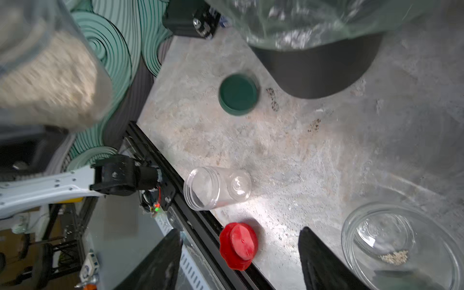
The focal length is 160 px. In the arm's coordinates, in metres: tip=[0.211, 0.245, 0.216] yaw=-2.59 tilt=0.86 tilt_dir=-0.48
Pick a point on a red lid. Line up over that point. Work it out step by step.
Red lid: at (237, 237)
Where the gripper would land: (303, 204)
Gap right in the image ≈ -0.122 m
Gap up in the image ≈ -0.061 m
Image right, in the arm's axes = (cos(yaw), sin(yaw)) = (cos(-2.59), sin(-2.59)) = (-0.852, -0.524)
Image up, in the arm's axes = (-sin(yaw), cos(yaw)) = (0.524, -0.852)
Move = gap right × image right + gap up × image up = -0.122 × (-0.852, -0.524) + (-0.061) × (0.524, -0.852) = (0.072, 0.116) m
New position = tip + move = (0.211, 0.245) + (0.072, 0.116) = (0.283, 0.361) m
Length of the move = √(0.072² + 0.116²) = 0.137 m
Lined up before moving (within 0.02 m)? 0.137 ≥ 0.02, so no
